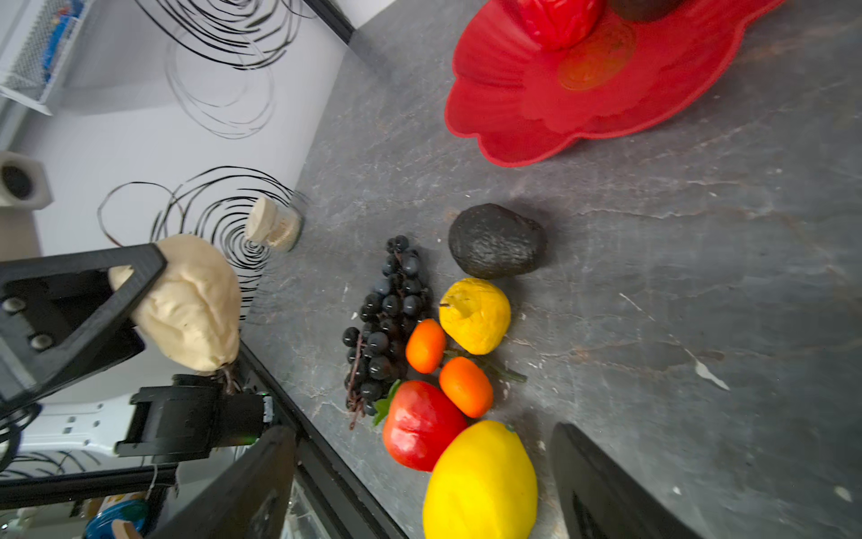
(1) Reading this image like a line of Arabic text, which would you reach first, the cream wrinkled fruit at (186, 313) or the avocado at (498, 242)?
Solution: the avocado
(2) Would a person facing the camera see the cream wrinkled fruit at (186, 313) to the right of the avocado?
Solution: yes
